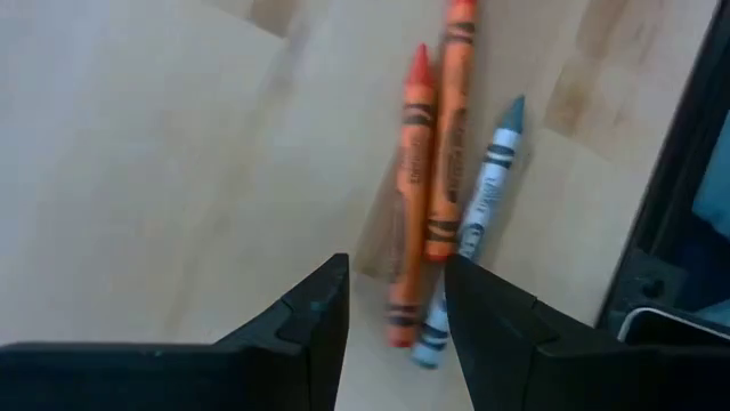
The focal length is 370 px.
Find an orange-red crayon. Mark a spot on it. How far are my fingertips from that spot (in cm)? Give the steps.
Where the fingertips would meet: pixel (401, 273), depth ≈ 11.0 cm
Orange-red crayon: pixel (419, 115), depth ≈ 11.3 cm
Forward = object depth - fingertip depth = 11.3 - 11.0 = 0.3 cm
Right of the fingertips ≈ 0.6 cm
Down from the fingertips ≈ -4.7 cm
Straight-line distance = √(forward² + right² + down²) = √(0.3² + 0.6² + (-4.7)²) = 4.7 cm
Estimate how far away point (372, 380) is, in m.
0.120
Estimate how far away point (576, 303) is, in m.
0.134
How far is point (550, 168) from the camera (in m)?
0.128
